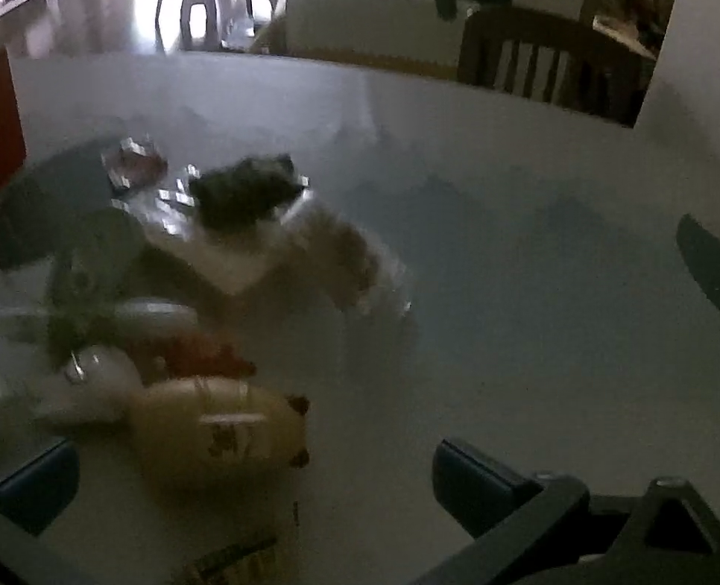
Can you tell me which is farther away, the spot at pixel column 71, row 21 or the bottle at column 218, row 430?
[1] the spot at pixel column 71, row 21
[2] the bottle at column 218, row 430
1
Please tell me the depth of the spot at pixel column 197, row 440 as seen from the camera.
[1] 100 millimeters
[2] 413 millimeters
[3] 203 millimeters
[4] 49 millimeters
3
Report the point-to-point distance between the bottle at column 218, row 430 and the spot at pixel column 323, row 563.
[1] 41 millimeters
[2] 22 millimeters
[3] 73 millimeters
3
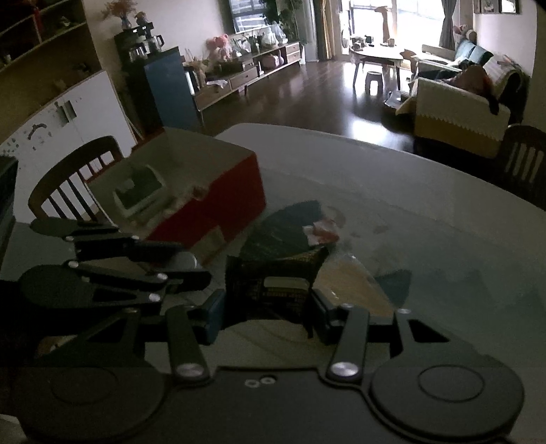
Can you tell me which is farther away, the spot at pixel column 415, row 52 or the spot at pixel column 355, row 214?
[1] the spot at pixel column 415, row 52
[2] the spot at pixel column 355, row 214
1
Please tell me the depth of the dark packet at column 274, row 278 as seen from the camera.
[1] 42 millimeters
[2] 124 millimeters
[3] 72 millimeters
[4] 214 millimeters
2
Report the point-to-point distance between the spot at pixel column 248, row 127 and the dark packet at column 274, row 278.
[1] 604 millimeters
[2] 309 millimeters
[3] 2311 millimeters
[4] 1182 millimeters
1
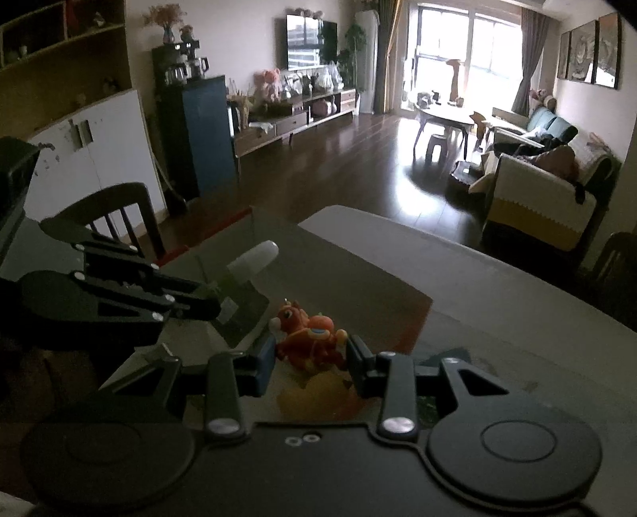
Can you tell me which is farther away, the orange plush keychain at column 309, row 338 or the wall television at column 305, row 40?
[1] the orange plush keychain
[2] the wall television
2
Please tell me the depth of the spot at pixel column 161, row 156 as seen from the camera.
[1] 1946 millimeters
[2] 1005 millimeters
1
Report the point-to-point distance between the orange plush keychain at column 309, row 338 and the wall television at column 305, row 40.
[1] 3695 millimeters
[2] 7136 millimeters
1
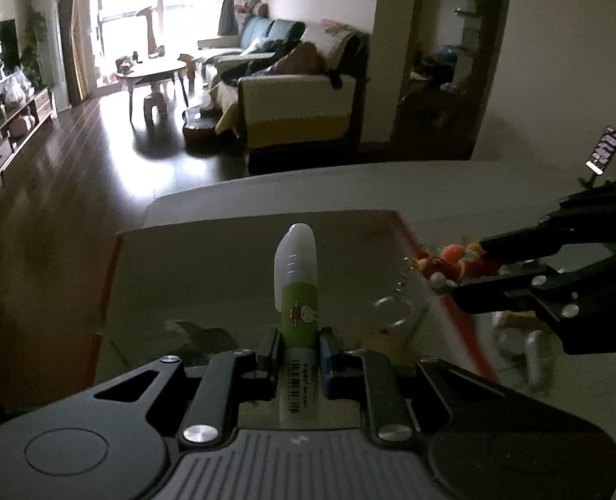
Can you tell me which is farther away, the open cardboard box at column 222, row 267 or the low coffee table at column 152, row 73?
[1] the open cardboard box
[2] the low coffee table
2
Please tell me the depth of the correction pen at column 298, row 298 as seen from the camera.
[1] 77 millimeters
[2] 158 millimeters
[3] 18 millimeters
[4] 38 millimeters
2
Report the point-to-point distance between the sofa at column 298, row 108 and the open cardboard box at column 222, row 267.
[1] 355 millimeters
[2] 1681 millimeters
[3] 772 millimeters
[4] 163 millimeters
2
